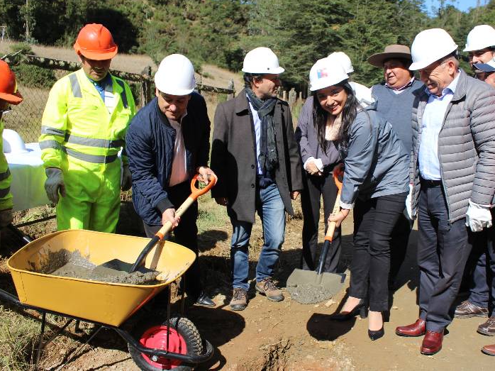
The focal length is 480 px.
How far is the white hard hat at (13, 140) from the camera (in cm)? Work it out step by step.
Endpoints: (3, 148), (26, 148)
Real size ≈ 20.9 cm
Size in the image = 26 - 3 = 23 px
Distance = focal length × real size / size in the image = 480 × 20.9 / 23 = 436.2 cm
